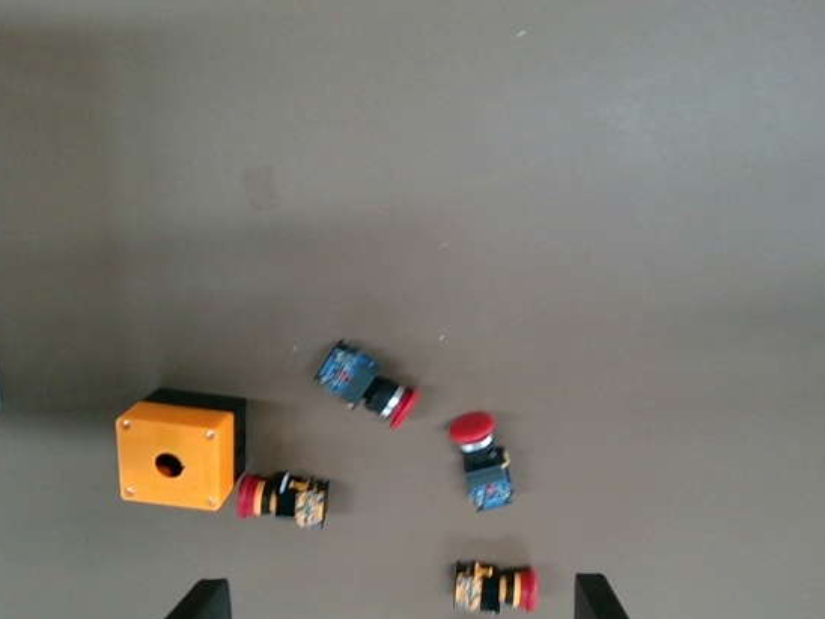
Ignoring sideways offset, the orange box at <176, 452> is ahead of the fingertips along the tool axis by 0.279 m.
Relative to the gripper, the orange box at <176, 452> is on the left.
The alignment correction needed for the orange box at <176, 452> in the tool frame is 0.194 m to the left and 0.027 m down.
